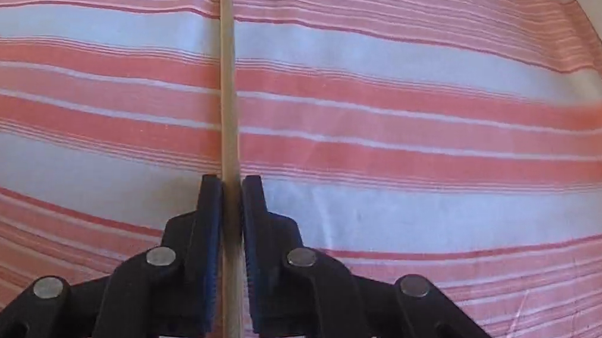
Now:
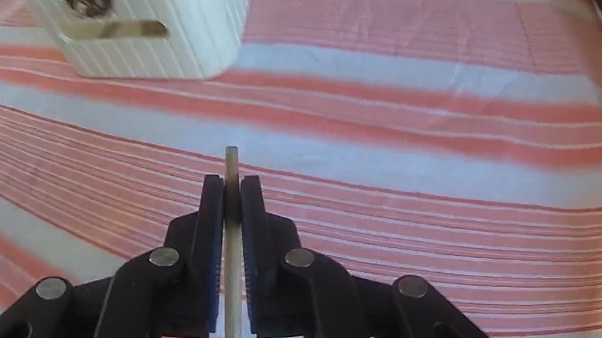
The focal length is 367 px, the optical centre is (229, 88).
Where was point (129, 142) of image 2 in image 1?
out of view
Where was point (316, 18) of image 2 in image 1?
out of view
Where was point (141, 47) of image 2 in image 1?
out of view
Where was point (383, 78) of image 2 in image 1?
out of view
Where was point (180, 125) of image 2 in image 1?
out of view
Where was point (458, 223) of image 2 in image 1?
out of view
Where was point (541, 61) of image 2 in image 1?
out of view
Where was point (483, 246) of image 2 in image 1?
out of view
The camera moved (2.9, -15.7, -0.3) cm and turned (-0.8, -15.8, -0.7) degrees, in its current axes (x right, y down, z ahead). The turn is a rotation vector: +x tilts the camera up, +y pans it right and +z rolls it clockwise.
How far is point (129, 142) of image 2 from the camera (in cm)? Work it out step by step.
Match in image 1: out of view, so can't triangulate
Estimated depth: about 26.2 cm
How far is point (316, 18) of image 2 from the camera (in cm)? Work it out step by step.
Match in image 1: out of view, so can't triangulate
Estimated depth: about 29.3 cm
